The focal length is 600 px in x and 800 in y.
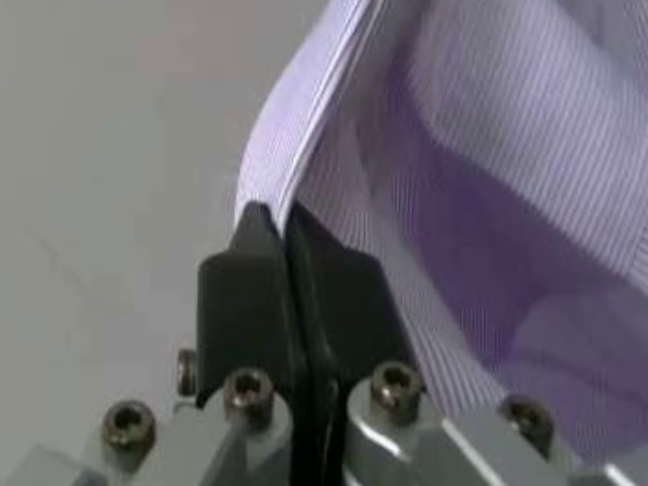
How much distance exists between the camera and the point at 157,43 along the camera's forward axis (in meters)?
0.603

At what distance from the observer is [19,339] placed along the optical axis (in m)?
0.547

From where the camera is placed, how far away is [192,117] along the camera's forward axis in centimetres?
65.2

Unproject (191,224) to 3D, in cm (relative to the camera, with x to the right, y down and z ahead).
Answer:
(-15.5, -1.6, 67.8)

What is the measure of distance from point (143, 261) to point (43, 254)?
0.110 meters

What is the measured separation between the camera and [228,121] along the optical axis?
61.0cm

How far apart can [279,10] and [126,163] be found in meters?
0.206

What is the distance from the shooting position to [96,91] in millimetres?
614

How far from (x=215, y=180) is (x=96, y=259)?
0.147m

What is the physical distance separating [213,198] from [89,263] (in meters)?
0.149

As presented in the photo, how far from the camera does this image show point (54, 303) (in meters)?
0.571

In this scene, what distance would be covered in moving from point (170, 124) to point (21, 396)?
0.897 feet

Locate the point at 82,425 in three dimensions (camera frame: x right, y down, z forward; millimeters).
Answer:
(-246, 140, 575)

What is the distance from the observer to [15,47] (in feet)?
1.856

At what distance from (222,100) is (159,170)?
0.105 m

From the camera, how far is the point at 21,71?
56.7 centimetres

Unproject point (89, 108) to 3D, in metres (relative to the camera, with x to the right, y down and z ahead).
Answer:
(-0.251, -0.109, 0.608)

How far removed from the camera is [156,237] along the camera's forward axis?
0.649 m
